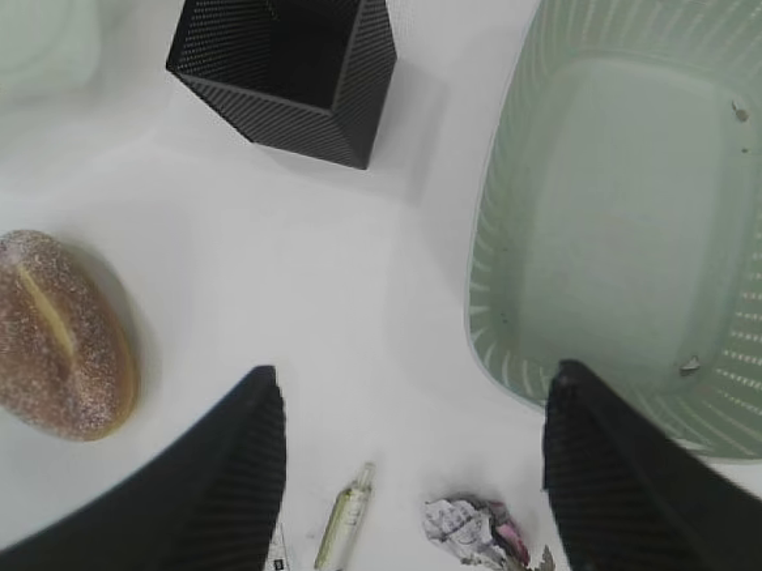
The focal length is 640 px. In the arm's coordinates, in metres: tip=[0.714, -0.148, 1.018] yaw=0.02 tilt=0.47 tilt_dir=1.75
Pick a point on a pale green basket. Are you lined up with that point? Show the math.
Pale green basket: at (507, 220)
Spot straight below the gripper: (434, 307)
Error right in the picture ≈ 0.040 m
Error up in the picture ≈ 0.047 m
Picture right, in the arm's axes = (cos(yaw), sin(yaw)) = (cos(0.02), sin(0.02)) = (1.000, 0.020)
Picture up, in the arm's axes = (-sin(yaw), cos(yaw)) = (-0.020, 1.000)
Move = error right × picture right + error up × picture up = 0.040 × (1.000, 0.020) + 0.047 × (-0.020, 1.000) = (0.039, 0.048) m
Goal = tip + move = (0.714, -0.148) + (0.039, 0.048) = (0.753, -0.100) m
Length of the move = √(0.039² + 0.048²) = 0.062 m
Lined up (within 0.02 m)? 0.062 ≥ 0.02, so no
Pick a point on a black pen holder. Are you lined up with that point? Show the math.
Black pen holder: at (285, 58)
Spot straight below the gripper: (434, 307)
Error right in the picture ≈ -0.086 m
Error up in the picture ≈ 0.142 m
Picture right, in the arm's axes = (cos(yaw), sin(yaw)) = (cos(0.02), sin(0.02)) = (1.000, 0.020)
Picture up, in the arm's axes = (-sin(yaw), cos(yaw)) = (-0.020, 1.000)
Move = error right × picture right + error up × picture up = -0.086 × (1.000, 0.020) + 0.142 × (-0.020, 1.000) = (-0.089, 0.140) m
Goal = tip + move = (0.714, -0.148) + (-0.089, 0.140) = (0.625, -0.008) m
Length of the move = √((-0.089)² + 0.140²) = 0.166 m
Lined up (within 0.02 m)? 0.166 ≥ 0.02, so no
